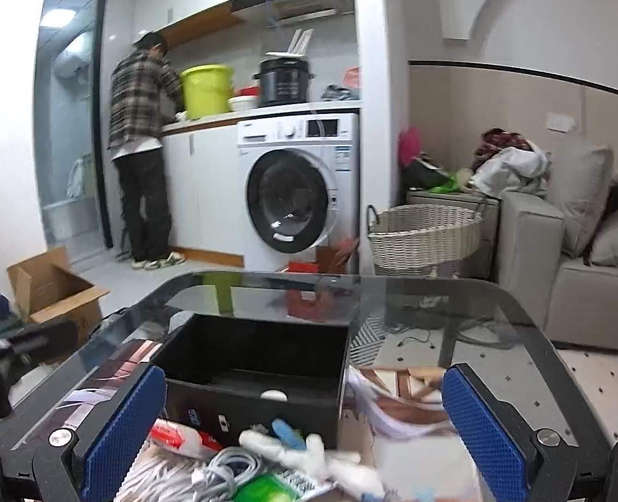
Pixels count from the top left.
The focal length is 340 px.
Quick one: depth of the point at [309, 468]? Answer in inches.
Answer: The camera is 7.9in from the point at [309, 468].
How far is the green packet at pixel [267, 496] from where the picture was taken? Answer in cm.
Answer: 17.6cm from the camera.
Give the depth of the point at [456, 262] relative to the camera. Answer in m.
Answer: Somewhere near 1.143m.
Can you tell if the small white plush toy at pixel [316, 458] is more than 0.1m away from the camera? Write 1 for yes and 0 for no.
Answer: 1
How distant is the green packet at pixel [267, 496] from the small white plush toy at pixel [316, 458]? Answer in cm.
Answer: About 4.7cm apart.
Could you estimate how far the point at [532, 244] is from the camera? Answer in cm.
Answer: The point at [532, 244] sits about 94.7cm away.
